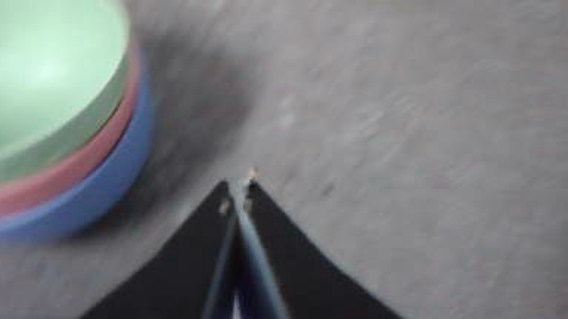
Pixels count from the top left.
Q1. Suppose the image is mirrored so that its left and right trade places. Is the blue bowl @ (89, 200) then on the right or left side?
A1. Right.

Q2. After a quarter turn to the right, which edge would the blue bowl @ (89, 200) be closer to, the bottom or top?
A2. Top.

